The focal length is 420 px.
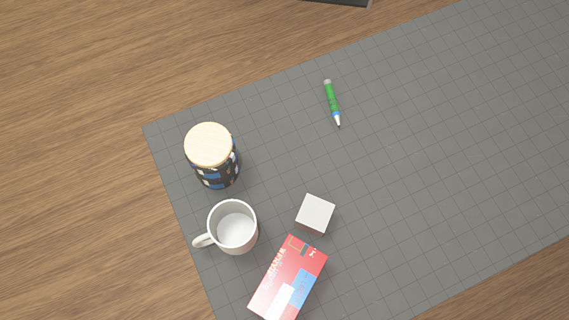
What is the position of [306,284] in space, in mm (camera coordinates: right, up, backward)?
(37, -210, -712)

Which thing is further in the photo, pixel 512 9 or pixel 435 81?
pixel 512 9

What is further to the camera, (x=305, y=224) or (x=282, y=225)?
(x=282, y=225)

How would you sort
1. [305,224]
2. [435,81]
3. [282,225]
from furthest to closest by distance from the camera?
[435,81], [282,225], [305,224]

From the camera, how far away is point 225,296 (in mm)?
774

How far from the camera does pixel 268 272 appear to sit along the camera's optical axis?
2.349 feet

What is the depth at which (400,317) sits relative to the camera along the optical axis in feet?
2.531

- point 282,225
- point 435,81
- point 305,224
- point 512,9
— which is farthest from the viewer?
point 512,9

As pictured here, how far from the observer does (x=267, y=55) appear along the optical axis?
1864mm

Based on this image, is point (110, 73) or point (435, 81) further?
point (110, 73)

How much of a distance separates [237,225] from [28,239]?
1164 mm

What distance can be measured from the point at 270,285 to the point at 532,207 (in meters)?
0.553

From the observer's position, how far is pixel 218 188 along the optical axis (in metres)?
0.825

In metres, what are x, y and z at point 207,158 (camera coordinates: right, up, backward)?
(-0.130, 0.003, -0.708)

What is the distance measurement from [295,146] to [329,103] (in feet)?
0.390

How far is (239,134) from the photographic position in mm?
880

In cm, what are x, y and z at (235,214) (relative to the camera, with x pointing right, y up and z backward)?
(-9.6, -10.6, -82.1)

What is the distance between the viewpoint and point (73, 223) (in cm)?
159.6

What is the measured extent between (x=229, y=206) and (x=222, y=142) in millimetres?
124

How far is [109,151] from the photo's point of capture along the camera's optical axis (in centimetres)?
169.5

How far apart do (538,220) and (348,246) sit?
15.27 inches

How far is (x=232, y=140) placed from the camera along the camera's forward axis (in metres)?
0.738

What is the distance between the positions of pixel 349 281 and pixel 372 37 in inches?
21.63
